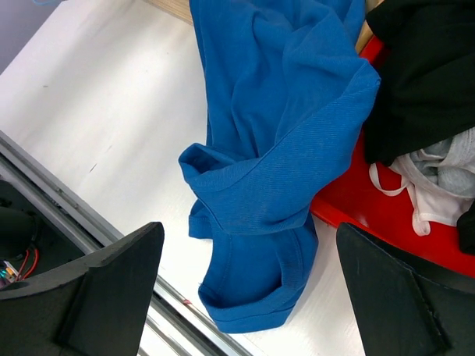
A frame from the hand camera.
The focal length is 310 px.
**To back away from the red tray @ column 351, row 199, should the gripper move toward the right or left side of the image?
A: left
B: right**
A

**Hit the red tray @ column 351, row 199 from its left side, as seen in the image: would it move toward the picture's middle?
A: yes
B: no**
B

